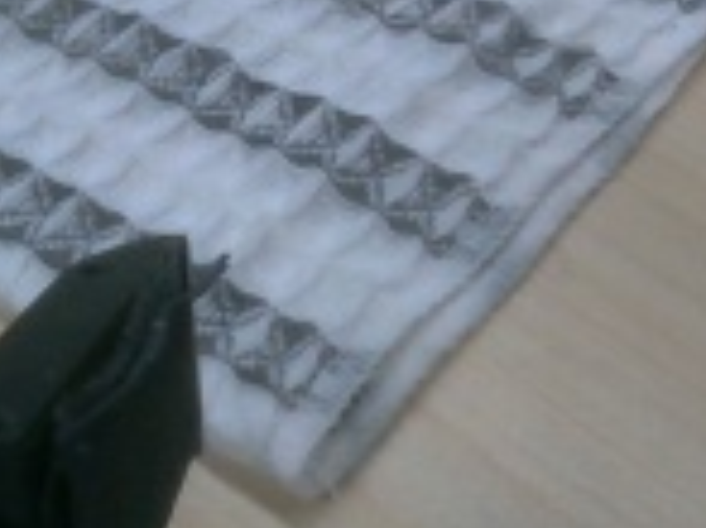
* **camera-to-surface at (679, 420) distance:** 15.0 centimeters
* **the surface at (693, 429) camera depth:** 14.9 centimeters
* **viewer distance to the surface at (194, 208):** 17.7 centimeters
